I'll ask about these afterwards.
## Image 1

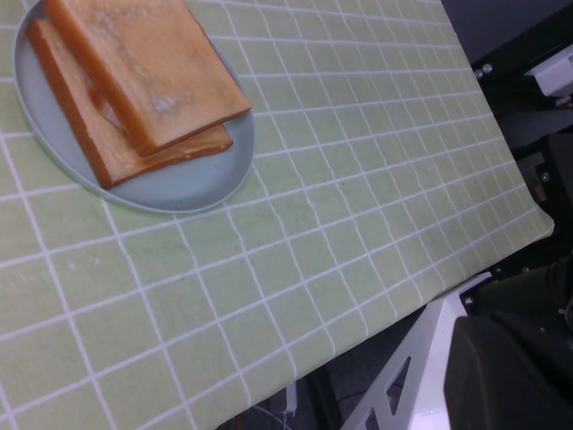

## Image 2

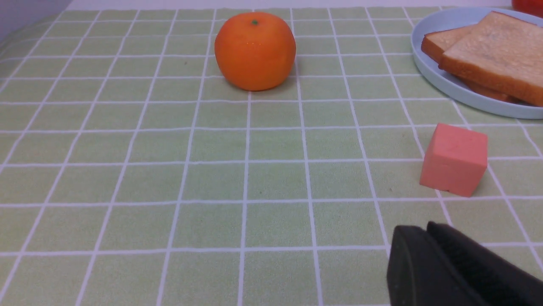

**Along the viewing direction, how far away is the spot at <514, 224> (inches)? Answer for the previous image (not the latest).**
Approximately 29.9 inches.

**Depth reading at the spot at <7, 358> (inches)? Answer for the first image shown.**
Approximately 11.2 inches.

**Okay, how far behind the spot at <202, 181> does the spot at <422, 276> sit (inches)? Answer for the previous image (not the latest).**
Approximately 6.0 inches.

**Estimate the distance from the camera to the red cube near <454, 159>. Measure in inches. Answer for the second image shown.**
Approximately 10.3 inches.

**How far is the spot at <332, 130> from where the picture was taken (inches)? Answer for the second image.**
Approximately 12.9 inches.

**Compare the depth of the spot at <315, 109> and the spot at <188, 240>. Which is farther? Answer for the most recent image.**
The spot at <315, 109>.

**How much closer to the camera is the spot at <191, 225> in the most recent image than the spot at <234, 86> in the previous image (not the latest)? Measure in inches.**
6.4 inches.

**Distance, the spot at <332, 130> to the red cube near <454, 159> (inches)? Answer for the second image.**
Approximately 4.0 inches.

